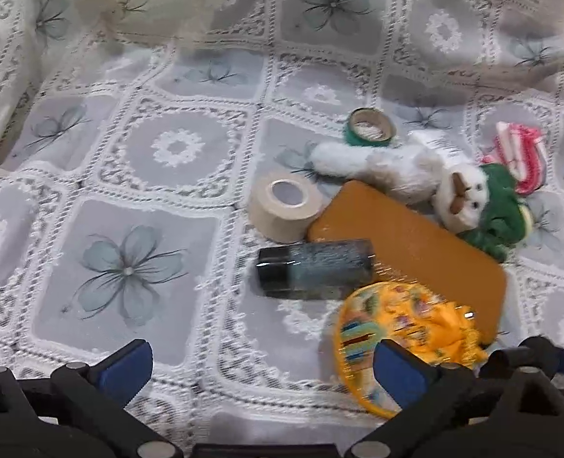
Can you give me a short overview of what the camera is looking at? A group of small objects is piled together on a grey and white lace-patterned cloth with flower designs. Among them are two rolls of tape, a dark cylindrical container, a flat brown item, a plush toy and a bright yellow-orange patterned item. The dark fingers of a gripper with blue pads reach in from the bottom edge.
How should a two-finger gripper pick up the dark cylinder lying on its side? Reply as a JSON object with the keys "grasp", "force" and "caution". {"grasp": "close the fingers across the middle of its body, from the two long sides", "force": "gentle but firm", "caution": "it may roll, and other objects are close by"}
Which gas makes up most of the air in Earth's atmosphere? Nitrogen
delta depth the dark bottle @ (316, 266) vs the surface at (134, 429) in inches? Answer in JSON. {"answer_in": 5.6}
